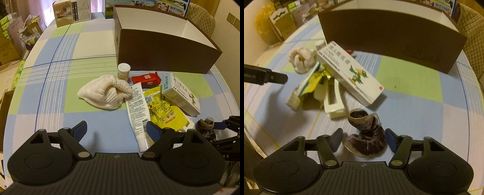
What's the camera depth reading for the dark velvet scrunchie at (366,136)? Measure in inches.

Approx. 5.0 inches.

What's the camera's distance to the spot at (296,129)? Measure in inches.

Approx. 7.2 inches.

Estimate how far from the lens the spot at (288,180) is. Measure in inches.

Approx. 1.4 inches.

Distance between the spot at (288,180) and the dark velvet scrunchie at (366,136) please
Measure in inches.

Approx. 3.9 inches.

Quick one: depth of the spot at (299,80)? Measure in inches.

Approx. 9.5 inches.

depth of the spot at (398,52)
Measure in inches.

Approx. 9.2 inches.

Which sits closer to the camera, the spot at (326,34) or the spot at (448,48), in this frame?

The spot at (448,48).

